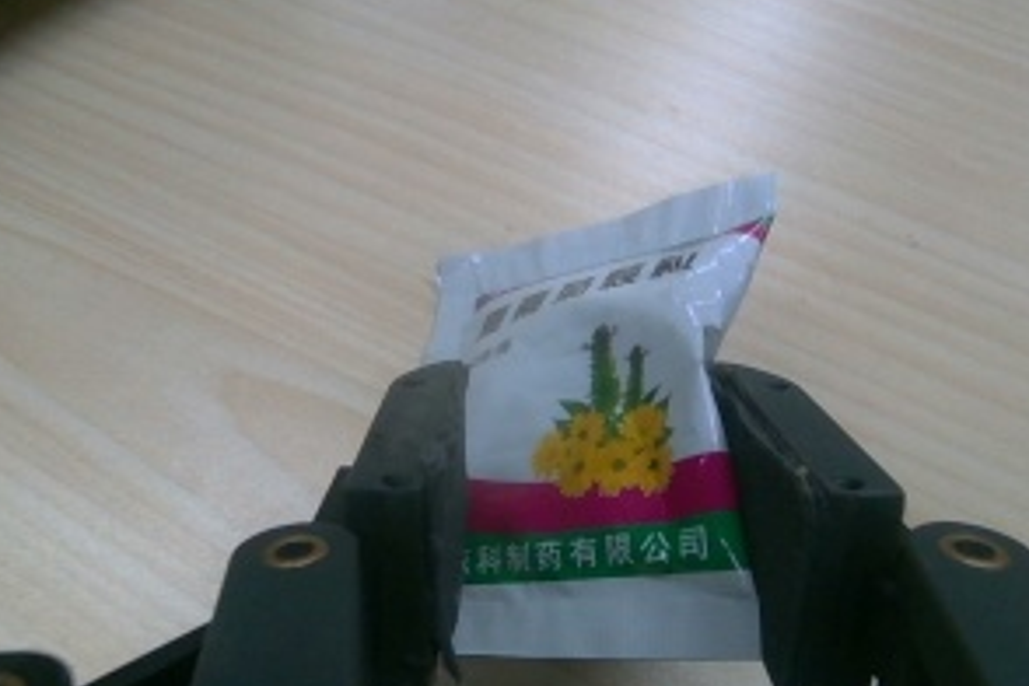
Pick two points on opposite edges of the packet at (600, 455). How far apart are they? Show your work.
True span: about 5.6 cm
Opposite edges: (600, 225), (600, 656)
Span in the image = 656 - 225 = 431 px
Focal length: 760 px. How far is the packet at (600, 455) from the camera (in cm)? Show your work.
Depth = focal length * true span / span in the image = 760 * 5.6 / 431 = 9.9 cm
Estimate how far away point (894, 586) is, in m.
0.07
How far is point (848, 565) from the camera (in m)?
0.07
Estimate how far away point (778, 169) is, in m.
0.20
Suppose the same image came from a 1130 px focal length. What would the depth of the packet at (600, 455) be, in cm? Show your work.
Depth = focal length * true span / span in the image = 1130 * 5.6 / 431 = 14.7 cm
